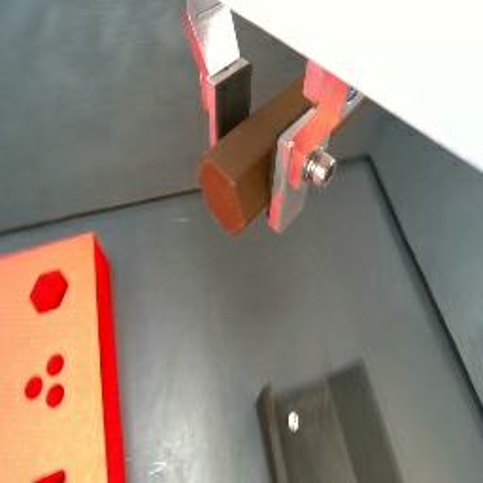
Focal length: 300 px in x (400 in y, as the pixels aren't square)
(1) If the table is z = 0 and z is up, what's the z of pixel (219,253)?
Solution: 0.0 cm
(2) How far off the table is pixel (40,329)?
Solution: 5.0 cm
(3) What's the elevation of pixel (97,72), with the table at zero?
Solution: 9.6 cm
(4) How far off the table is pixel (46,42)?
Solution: 11.7 cm
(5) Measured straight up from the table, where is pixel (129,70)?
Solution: 9.4 cm
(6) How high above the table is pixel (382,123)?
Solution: 3.2 cm
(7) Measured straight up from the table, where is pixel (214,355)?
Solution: 0.0 cm
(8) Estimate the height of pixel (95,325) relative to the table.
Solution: 5.0 cm
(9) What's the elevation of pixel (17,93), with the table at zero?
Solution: 9.1 cm
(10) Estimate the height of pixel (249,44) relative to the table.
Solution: 10.1 cm
